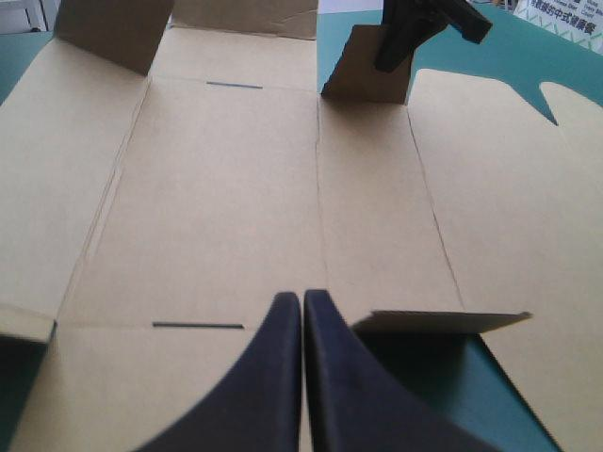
**Question:** So is pixel (274, 262) further from the camera than 82 cm, would you say? True or false?
**Answer:** False

**Question:** Who's farther from the camera here, pixel (440, 275) or pixel (516, 157)?
**Answer:** pixel (516, 157)

**Question:** What's the distance from my viewpoint to pixel (117, 282), in centimetres? Just the number.
**Answer:** 32.0

**Question:** How far does pixel (415, 418) lie from the point of view of this shot, in centimetres? Just the number.
**Answer:** 6.5

**Question:** At what distance from the camera does pixel (584, 35) appear, in centimetres? Just the number.
**Answer:** 81.8

**Question:** Give me the depth of pixel (499, 358). Use centimetres. Just the number.
**Answer:** 31.4

**Question:** How much distance lies between pixel (499, 358) and pixel (415, 418), point to point, in centimetres? Just the number.
**Answer:** 28.6

**Question:** how far apart pixel (584, 35) and pixel (117, 282)
Use centimetres. Just the number.
**Answer:** 86.9

